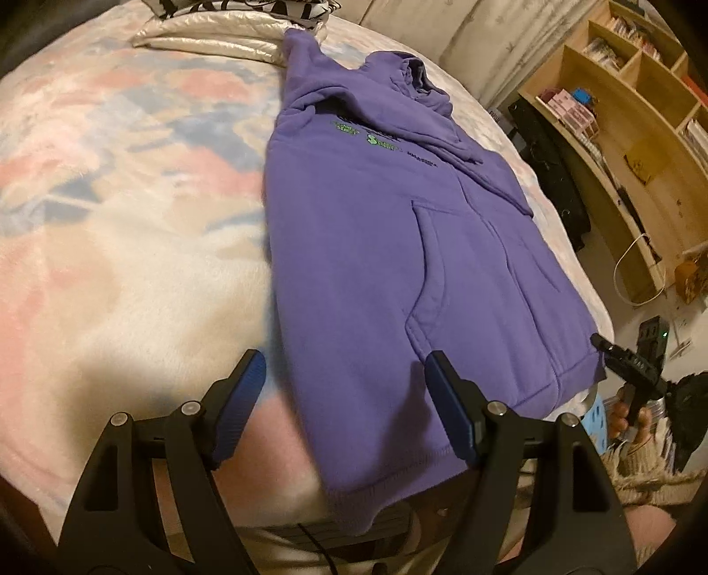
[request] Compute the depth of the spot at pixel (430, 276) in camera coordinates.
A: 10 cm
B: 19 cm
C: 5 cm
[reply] B
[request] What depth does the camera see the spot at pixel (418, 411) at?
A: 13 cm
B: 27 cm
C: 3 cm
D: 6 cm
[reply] A
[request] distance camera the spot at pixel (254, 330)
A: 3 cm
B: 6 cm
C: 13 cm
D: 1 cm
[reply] C
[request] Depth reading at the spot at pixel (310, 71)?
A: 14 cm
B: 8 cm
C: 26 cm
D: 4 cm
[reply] C
